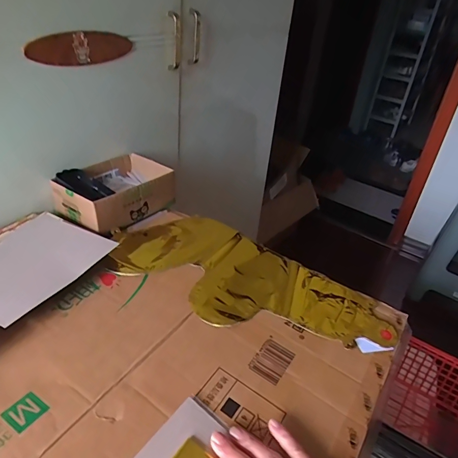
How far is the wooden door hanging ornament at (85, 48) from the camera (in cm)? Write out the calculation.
Edges: (23, 48), (132, 48)
Actual size ≈ 17.1 cm
Size in pixels = 132 − 23 = 109 px
Focal length ≈ 380 px
Distance from the camera = focal length × actual size ÷ size in pixels = 380 × 17.1 ÷ 109 = 59.6 cm
